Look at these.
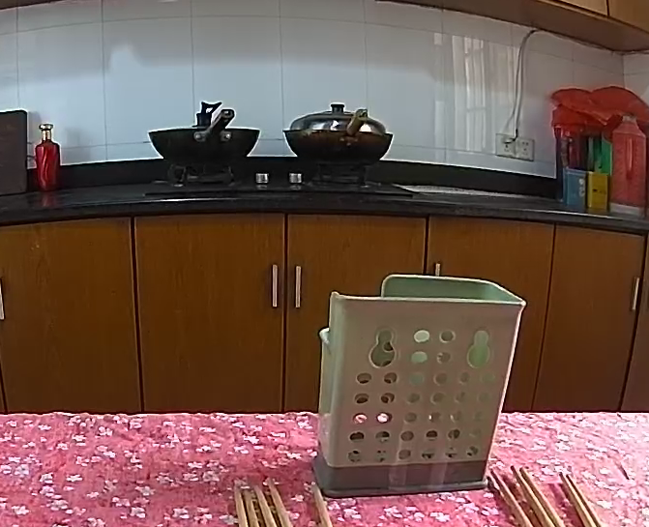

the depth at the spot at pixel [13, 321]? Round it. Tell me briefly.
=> 5 ft from the camera.
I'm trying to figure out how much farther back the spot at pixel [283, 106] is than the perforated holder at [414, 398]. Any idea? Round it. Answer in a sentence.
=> The spot at pixel [283, 106] sits 5 ft further back.
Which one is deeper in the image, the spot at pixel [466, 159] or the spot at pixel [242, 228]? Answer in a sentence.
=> I think the spot at pixel [466, 159].
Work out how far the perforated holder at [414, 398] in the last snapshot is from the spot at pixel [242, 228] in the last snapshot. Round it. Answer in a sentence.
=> I'd say 4 ft.
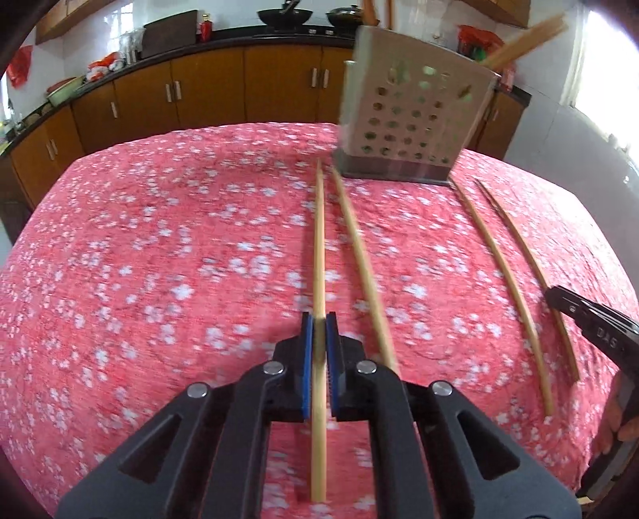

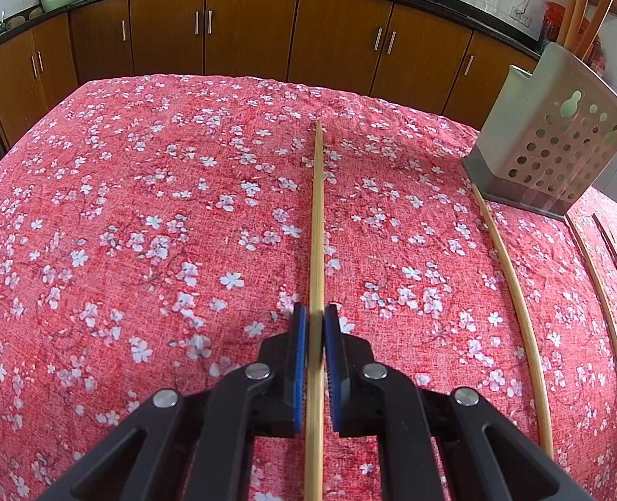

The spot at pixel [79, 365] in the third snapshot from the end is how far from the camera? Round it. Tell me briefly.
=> Around 5 ft.
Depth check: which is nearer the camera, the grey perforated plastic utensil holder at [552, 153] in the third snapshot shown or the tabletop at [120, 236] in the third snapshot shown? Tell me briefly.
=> The tabletop, it seems.
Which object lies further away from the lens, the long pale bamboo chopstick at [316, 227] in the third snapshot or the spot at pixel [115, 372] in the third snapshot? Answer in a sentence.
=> The long pale bamboo chopstick at [316, 227] in the third snapshot is the farther one.
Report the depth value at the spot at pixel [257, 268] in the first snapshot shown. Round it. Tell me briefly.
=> 5 ft, roughly.
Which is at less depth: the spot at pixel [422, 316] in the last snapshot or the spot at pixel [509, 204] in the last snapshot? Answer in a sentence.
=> That would be the spot at pixel [422, 316] in the last snapshot.
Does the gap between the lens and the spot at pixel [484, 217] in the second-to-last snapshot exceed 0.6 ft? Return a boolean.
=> True
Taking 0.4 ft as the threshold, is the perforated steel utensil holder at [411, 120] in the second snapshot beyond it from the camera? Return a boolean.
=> True
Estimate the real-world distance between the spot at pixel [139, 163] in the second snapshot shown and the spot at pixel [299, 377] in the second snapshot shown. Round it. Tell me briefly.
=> Looks like 1 ft.
